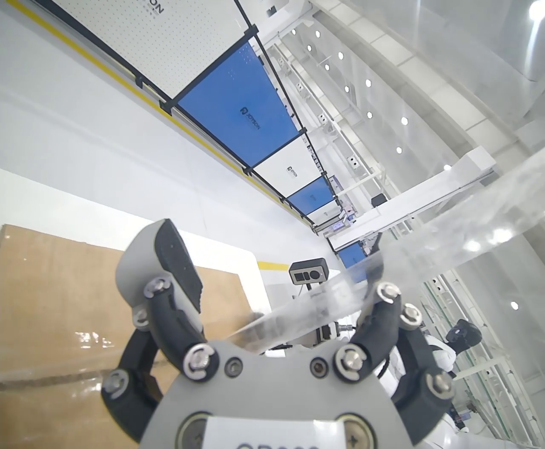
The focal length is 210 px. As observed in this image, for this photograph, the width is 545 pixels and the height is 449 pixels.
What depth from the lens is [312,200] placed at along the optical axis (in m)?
4.93

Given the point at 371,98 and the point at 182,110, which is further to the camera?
the point at 371,98

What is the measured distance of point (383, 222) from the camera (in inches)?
251.74

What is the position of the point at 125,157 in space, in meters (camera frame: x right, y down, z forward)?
(-1.030, -0.452, 1.327)

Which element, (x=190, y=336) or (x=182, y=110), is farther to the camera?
(x=182, y=110)

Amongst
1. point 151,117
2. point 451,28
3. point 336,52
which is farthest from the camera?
point 336,52

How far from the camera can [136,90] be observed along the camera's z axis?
1.84m

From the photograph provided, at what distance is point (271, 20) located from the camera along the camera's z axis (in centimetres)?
617.4

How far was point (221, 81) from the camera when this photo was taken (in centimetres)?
203.4

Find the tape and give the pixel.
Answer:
(447, 225)

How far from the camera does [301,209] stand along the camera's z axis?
17.187 ft

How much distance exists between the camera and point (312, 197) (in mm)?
4870

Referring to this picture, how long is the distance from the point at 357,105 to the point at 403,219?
420.1 cm

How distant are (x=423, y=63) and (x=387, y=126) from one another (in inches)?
75.76

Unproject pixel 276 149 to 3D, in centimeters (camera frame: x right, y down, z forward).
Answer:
(-2.5, -115.7, 314.1)

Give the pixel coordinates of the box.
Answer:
(51, 297)

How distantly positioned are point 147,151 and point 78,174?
0.65m

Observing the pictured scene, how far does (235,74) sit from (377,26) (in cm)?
705.4

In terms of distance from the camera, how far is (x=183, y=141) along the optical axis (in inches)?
83.92
